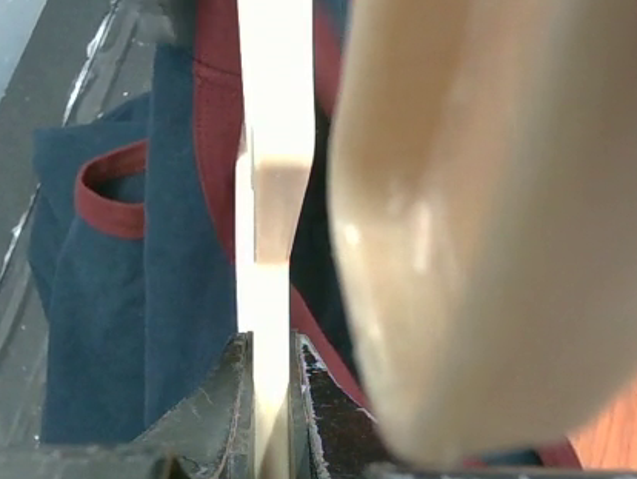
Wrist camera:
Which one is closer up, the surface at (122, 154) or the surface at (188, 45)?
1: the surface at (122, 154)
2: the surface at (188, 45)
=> 2
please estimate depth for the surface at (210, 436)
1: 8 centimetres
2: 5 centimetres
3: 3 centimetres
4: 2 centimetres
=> 1
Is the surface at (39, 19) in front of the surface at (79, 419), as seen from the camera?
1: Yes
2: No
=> 2
